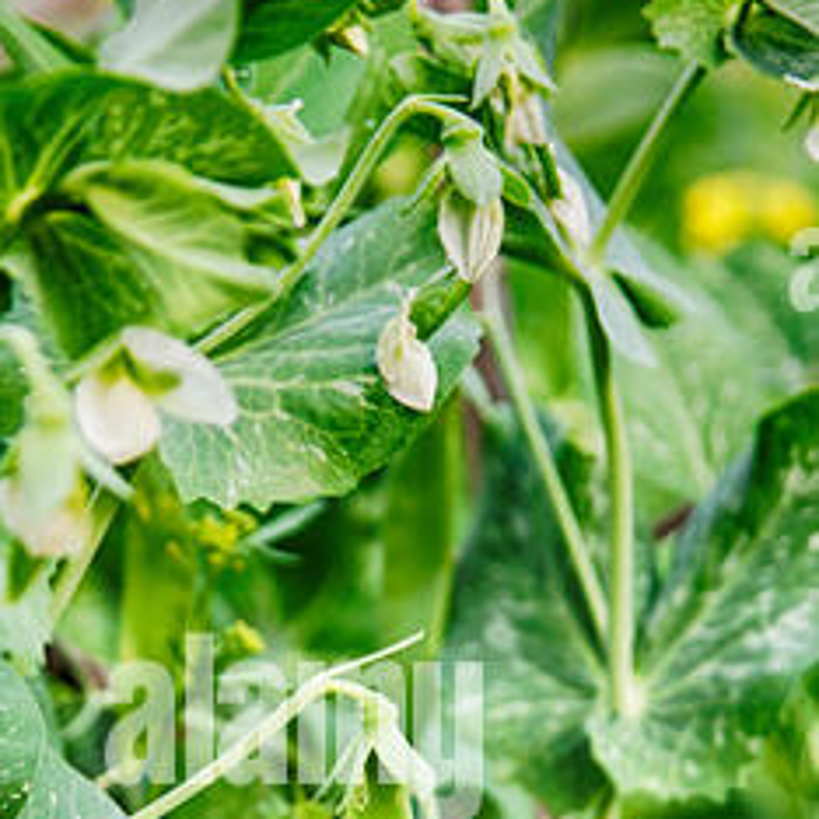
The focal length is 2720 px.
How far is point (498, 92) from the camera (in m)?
0.46
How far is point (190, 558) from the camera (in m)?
0.59
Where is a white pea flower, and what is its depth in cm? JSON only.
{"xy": [148, 393], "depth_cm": 39.1}
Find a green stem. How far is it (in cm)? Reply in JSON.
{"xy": [155, 803], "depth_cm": 44.6}
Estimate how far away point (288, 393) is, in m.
0.47
